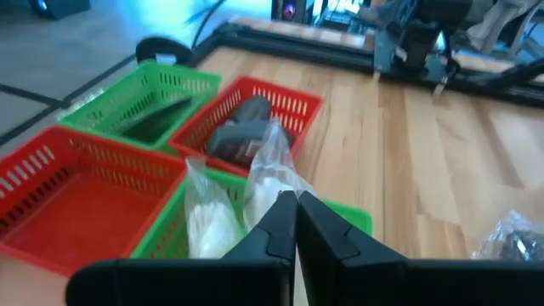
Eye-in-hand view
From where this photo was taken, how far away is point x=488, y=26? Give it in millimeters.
1605

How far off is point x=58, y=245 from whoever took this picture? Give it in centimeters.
23.3

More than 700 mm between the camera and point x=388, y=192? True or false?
false

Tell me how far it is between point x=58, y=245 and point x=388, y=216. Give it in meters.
0.308

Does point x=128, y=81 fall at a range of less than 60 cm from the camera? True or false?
true

